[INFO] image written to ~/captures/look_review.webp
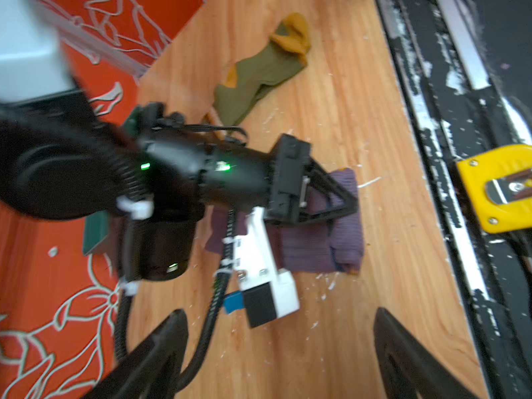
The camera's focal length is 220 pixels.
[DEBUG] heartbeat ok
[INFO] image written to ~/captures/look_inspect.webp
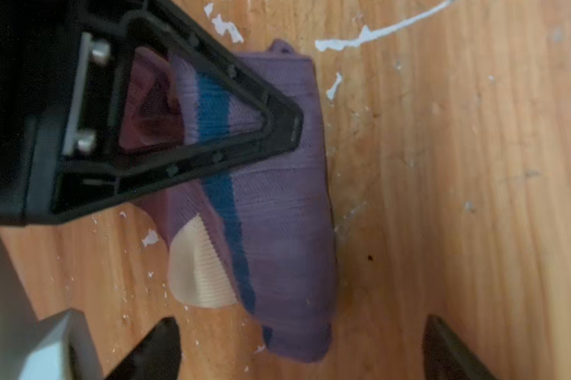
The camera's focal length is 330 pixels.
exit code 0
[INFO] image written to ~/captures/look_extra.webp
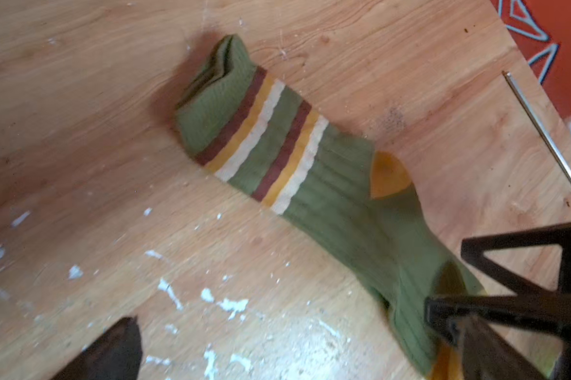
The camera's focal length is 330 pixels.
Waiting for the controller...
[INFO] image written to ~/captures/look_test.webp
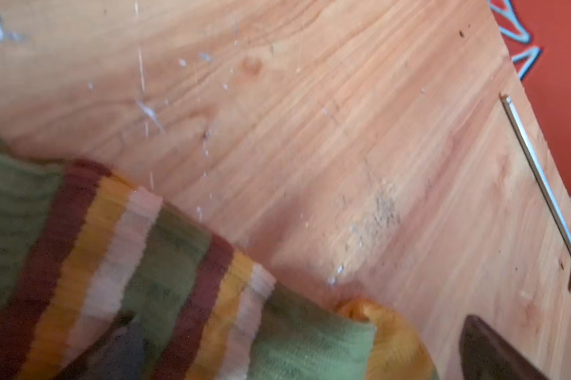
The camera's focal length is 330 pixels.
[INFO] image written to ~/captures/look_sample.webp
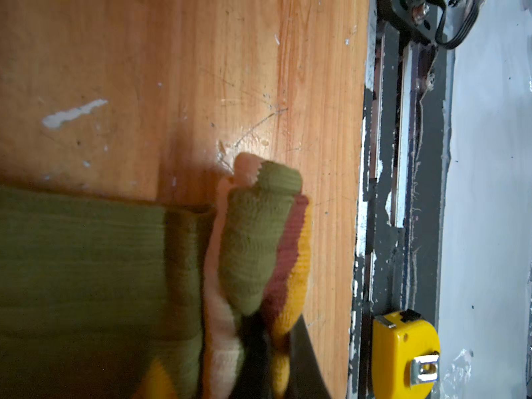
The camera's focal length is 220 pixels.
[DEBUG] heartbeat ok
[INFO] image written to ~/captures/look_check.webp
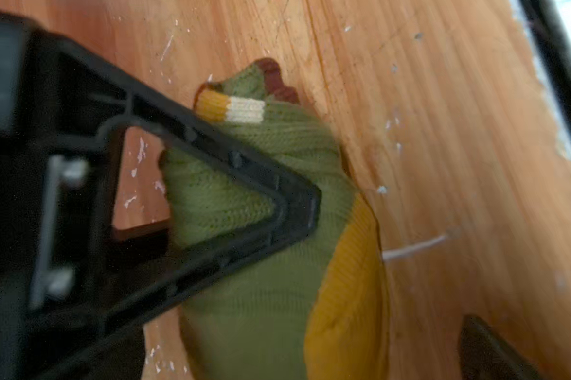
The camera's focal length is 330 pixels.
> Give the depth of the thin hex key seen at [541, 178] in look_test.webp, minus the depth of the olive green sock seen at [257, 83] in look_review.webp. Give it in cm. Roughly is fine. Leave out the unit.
-6
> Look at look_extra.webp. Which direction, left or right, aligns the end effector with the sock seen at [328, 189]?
right
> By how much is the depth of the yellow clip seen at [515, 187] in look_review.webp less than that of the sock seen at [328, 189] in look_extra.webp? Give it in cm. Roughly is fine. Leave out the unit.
10
